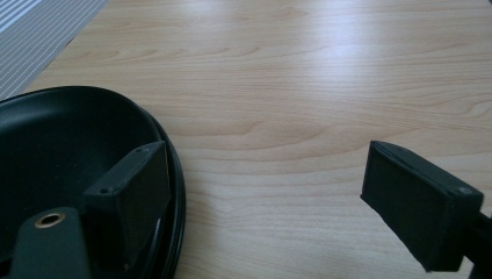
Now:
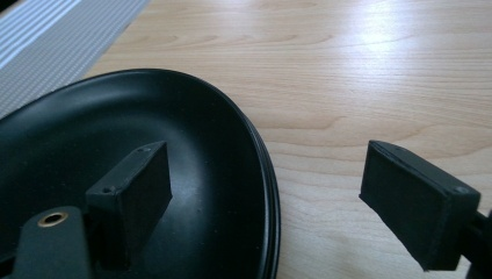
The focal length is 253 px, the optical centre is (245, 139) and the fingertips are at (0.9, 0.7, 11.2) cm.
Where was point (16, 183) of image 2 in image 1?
out of view
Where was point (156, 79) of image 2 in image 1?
[83, 96]
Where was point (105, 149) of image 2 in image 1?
[31, 165]
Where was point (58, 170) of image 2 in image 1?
out of view
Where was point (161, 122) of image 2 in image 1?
[88, 136]
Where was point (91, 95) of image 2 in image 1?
[18, 113]
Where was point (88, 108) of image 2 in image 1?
[15, 126]
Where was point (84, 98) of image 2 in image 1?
[11, 116]
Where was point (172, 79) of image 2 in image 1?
[97, 96]
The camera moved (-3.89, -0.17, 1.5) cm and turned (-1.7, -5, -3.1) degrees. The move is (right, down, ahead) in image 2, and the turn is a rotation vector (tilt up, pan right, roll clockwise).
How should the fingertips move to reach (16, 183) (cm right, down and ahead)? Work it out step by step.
Match in image 1: out of view, so can't triangulate
Estimated depth ≈ 17.3 cm
Right of the camera = (x − centre x) × depth / focal length = (16 − 245) × 17.3 / 253 = -15.7 cm
Down from the camera = (y − centre y) × depth / focal length = (183 − 139) × 17.3 / 253 = 3.0 cm
From the fingertips = (right, down, depth) − fingertips = (-15.7, 3.0, 17.3) − (0.9, 0.7, 11.2) = (-16.6, 2.3, 6.1) cm
Would closing now pinch that exact spot? no
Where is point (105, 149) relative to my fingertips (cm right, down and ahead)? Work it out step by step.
Match in image 1: (31, 165)
Lens distortion: small
Without the rotation = (31, 165) rotated by (1.7, 5, 3.1) degrees = (66, 146)
Parallax in x = 66 − 105 = -39 px
Pixels from centre = 66 − 245 = -179 px
Depth = (focal length × move right − pixels from centre × move ahead) / parallax = (253 × (-3.89) − (-179) × 1.5) / (-39) = (-984.17 − (-268.5)) / (-39) = -715.67 / (-39) = 18.4 cm
Right of the camera = (x − centre x) × depth / focal length = (105 − 245) × 18.4 / 253 = -10.2 cm
Down from the camera = (y − centre y) × depth / focal length = (149 − 139) × 18.4 / 253 = 0.7 cm
From the fingertips = (right, down, depth) − fingertips = (-10.2, 0.7, 18.4) − (0.9, 0.7, 11.2) = (-11.1, 0.0, 7.2) cm
Would closing now pinch that exact spot? no
